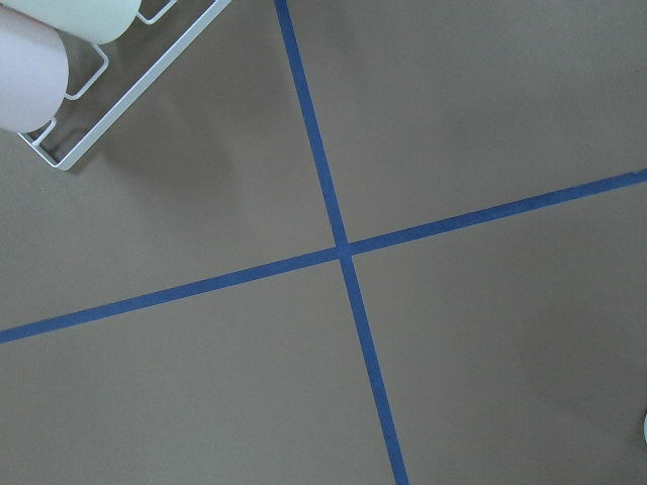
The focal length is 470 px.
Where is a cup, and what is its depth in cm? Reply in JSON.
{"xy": [34, 70], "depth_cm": 28.1}
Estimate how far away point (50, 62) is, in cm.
28.7
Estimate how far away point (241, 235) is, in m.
0.378
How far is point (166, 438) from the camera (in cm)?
37.5
